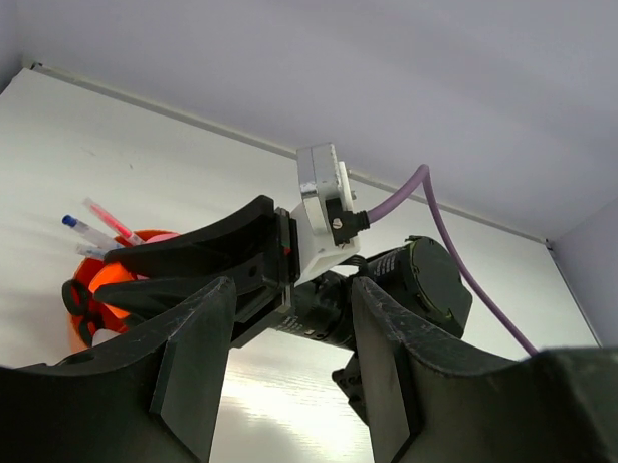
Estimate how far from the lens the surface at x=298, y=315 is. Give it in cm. about 27.6 centimeters
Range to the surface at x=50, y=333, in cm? about 37.5 centimeters
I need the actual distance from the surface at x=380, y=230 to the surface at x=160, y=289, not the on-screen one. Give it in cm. about 50.9 centimeters
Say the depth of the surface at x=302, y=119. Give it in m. about 0.722 meters
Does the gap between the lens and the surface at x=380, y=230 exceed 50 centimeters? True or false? true
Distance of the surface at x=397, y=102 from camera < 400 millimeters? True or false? false
